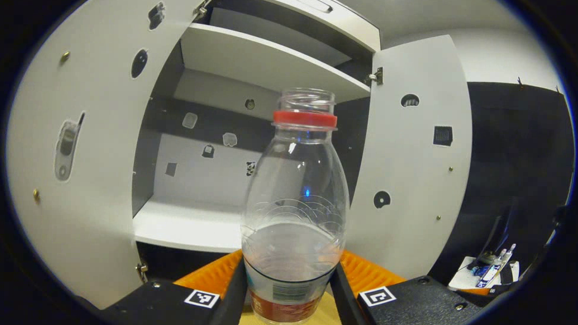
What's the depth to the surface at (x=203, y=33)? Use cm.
Approximately 27.5 centimeters
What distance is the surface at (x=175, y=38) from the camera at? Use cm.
Approximately 21.1 centimeters
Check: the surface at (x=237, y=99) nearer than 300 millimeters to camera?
No
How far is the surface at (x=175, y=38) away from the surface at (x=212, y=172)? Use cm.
Approximately 42.3 centimeters
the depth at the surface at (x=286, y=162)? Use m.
Approximately 0.088 meters
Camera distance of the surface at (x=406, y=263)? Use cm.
Approximately 27.2 centimeters
